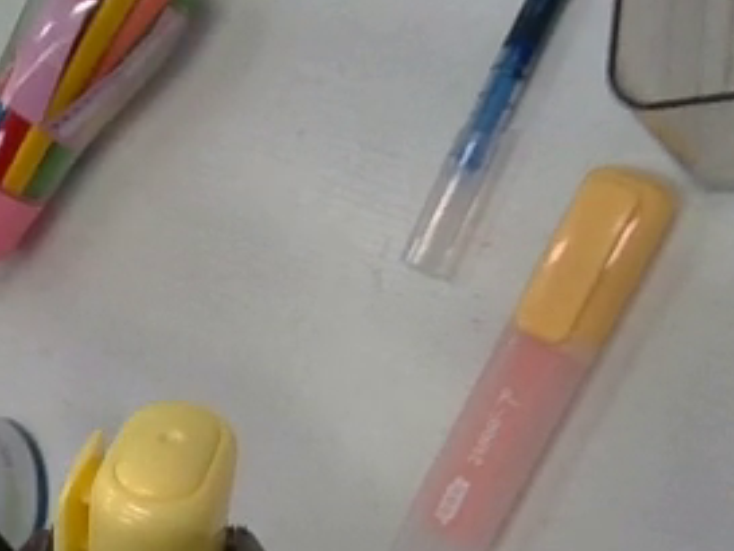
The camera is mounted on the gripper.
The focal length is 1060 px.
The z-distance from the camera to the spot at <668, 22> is 11.3 inches.
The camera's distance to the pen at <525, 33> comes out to 12.0 inches.
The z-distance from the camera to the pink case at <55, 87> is 13.8 inches.
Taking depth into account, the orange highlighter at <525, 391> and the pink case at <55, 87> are 7.4 inches apart.
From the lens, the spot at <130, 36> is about 13.8 inches away.
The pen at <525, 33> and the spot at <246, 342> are 4.7 inches apart.
